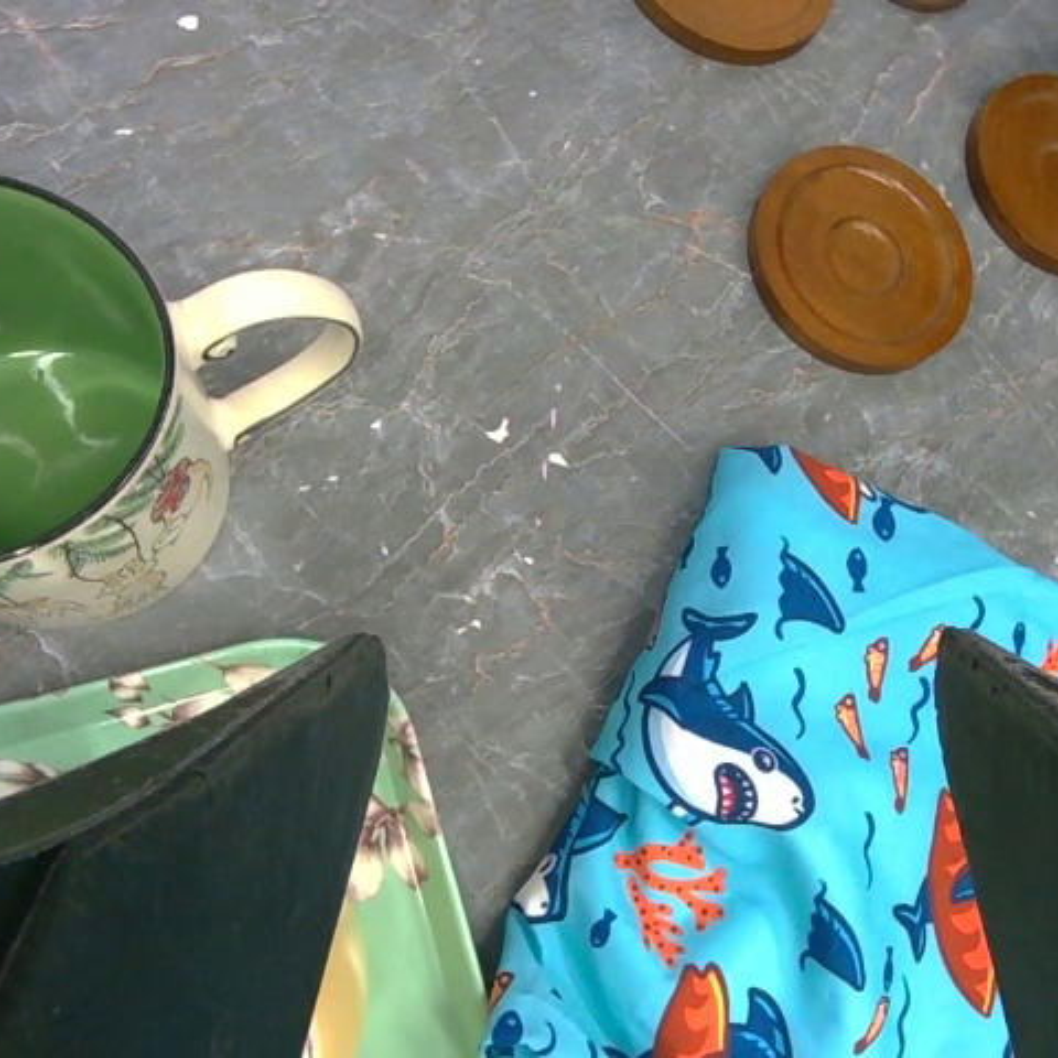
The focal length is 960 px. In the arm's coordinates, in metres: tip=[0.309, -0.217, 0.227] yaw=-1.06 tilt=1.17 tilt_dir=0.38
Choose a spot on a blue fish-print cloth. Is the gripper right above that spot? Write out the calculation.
Blue fish-print cloth: at (746, 924)
Going straight down, the gripper lands at: (495, 732)
Gap right in the image ≈ 0.086 m
Gap up in the image ≈ -0.066 m
Image right, in the arm's axes = (cos(yaw), sin(yaw)) = (cos(-1.06), sin(-1.06)) = (0.489, -0.872)
Image up, in the arm's axes = (-sin(yaw), cos(yaw)) = (0.872, 0.489)
Move = gap right · image right + gap up · image up = 0.086 · (0.489, -0.872) + (-0.066) · (0.872, 0.489) = (-0.015, -0.107) m
Target = tip + move = (0.309, -0.217) + (-0.015, -0.107) = (0.294, -0.324) m
Length of the move = √((-0.015)² + (-0.107)²) = 0.108 m
Lined up (within 0.02 m)? 0.108 ≥ 0.02, so no
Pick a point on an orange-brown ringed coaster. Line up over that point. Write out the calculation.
Orange-brown ringed coaster: at (862, 276)
Going straight down, the gripper lands at: (495, 732)
Gap right in the image ≈ 0.156 m
Gap up in the image ≈ 0.204 m
Image right, in the arm's axes = (cos(yaw), sin(yaw)) = (cos(-1.06), sin(-1.06)) = (0.489, -0.872)
Image up, in the arm's axes = (-sin(yaw), cos(yaw)) = (0.872, 0.489)
Move = gap right · image right + gap up · image up = 0.156 · (0.489, -0.872) + 0.204 · (0.872, 0.489) = (0.254, -0.036) m
Target = tip + move = (0.309, -0.217) + (0.254, -0.036) = (0.563, -0.253) m
Length of the move = √(0.254² + (-0.036)²) = 0.257 m
Lined up already (within 0.02 m)? 0.257 ≥ 0.02, so no
